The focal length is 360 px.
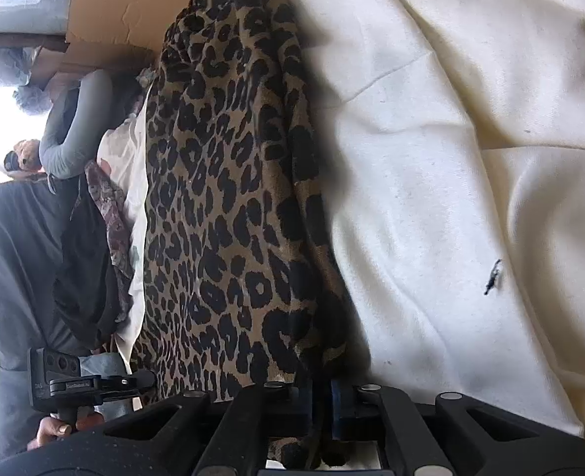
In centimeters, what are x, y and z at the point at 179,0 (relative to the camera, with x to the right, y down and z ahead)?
(-19.0, -38.8, 49.0)

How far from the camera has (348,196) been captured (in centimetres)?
13.2

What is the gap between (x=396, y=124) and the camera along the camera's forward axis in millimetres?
115

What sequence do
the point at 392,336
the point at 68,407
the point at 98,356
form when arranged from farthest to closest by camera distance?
the point at 98,356, the point at 68,407, the point at 392,336

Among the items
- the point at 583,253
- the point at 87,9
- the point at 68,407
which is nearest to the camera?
the point at 583,253

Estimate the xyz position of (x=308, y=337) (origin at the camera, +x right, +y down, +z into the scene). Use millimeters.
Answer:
(6, 37, 134)

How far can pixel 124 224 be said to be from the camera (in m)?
0.619

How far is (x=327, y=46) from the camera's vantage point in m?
0.160

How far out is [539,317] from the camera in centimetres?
6.6

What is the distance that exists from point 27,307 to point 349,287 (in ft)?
3.368

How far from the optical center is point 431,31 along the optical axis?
4.22 inches

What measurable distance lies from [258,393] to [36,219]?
992 mm

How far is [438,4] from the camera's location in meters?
0.104

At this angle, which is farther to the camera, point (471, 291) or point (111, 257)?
point (111, 257)

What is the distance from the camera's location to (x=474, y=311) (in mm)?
75

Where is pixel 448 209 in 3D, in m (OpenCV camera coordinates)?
(0.039, -0.008, 0.088)

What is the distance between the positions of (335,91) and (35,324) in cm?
102.7

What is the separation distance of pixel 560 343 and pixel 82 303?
754 mm

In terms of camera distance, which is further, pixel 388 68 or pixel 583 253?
pixel 388 68

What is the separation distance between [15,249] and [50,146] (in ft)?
0.944

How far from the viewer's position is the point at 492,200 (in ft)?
0.250

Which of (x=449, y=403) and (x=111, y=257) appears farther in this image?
(x=111, y=257)

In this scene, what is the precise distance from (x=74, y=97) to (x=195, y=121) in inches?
29.76
